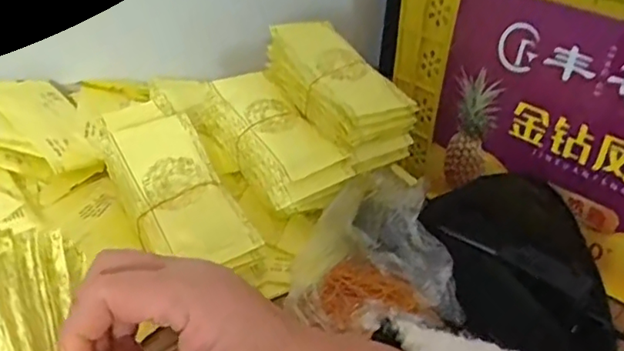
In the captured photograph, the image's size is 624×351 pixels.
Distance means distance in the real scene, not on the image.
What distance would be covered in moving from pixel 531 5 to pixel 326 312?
346 mm

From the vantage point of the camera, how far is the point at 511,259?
0.526 meters

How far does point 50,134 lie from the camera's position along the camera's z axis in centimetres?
64.0

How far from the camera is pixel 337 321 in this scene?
507 mm

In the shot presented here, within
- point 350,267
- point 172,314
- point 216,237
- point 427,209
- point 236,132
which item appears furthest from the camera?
point 427,209

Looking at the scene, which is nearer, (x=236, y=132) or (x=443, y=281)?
(x=443, y=281)

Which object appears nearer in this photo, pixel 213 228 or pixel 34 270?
pixel 34 270

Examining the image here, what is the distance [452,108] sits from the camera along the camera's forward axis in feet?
2.187

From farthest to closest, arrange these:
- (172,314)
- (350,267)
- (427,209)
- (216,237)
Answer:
(427,209), (350,267), (216,237), (172,314)

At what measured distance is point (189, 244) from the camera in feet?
1.624

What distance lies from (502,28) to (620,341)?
0.313 m

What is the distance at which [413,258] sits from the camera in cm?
52.5

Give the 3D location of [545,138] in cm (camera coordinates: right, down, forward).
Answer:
(23.2, -3.6, 59.0)

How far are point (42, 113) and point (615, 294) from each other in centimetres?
63.8

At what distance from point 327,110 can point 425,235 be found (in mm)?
172

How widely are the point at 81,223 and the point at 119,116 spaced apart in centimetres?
14.8

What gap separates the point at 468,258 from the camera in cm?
55.8

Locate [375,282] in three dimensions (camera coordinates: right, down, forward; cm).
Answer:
(5.7, 9.5, 53.0)

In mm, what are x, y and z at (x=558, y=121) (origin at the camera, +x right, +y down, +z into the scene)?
(236, -52, 570)

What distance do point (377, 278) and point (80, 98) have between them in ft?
1.391

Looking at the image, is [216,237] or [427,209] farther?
[427,209]

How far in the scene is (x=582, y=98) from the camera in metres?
0.552

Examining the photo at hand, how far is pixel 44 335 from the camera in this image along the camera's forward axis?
0.273 metres
